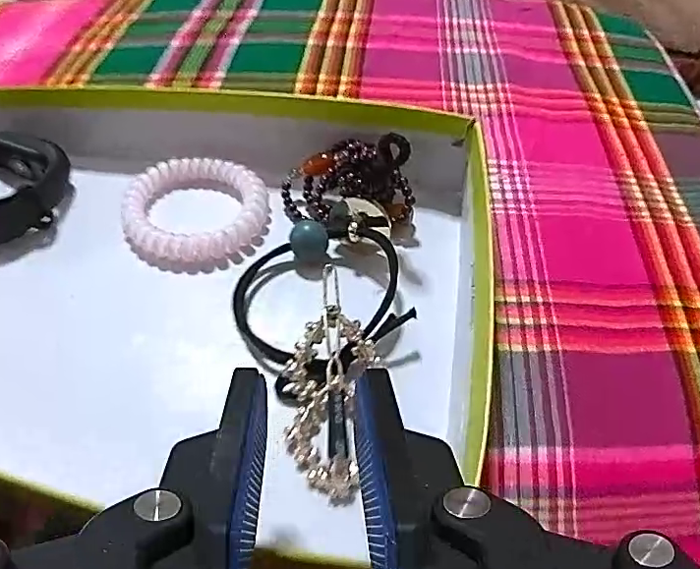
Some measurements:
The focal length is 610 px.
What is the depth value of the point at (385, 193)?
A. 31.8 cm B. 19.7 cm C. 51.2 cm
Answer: B
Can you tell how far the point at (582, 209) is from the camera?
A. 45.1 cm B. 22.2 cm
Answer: B
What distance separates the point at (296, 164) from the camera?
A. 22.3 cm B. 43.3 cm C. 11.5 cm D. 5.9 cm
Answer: A
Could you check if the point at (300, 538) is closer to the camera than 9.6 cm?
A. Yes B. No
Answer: B
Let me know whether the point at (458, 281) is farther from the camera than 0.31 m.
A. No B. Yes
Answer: A
